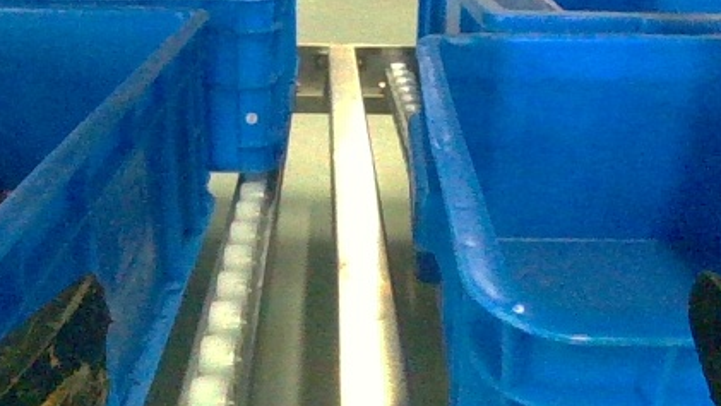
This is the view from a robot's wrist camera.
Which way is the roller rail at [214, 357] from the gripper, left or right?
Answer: left
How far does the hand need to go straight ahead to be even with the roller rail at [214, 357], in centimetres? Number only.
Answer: 22.5
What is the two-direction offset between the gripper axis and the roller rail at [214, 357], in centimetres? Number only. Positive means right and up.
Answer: [-8.5, -25.6]
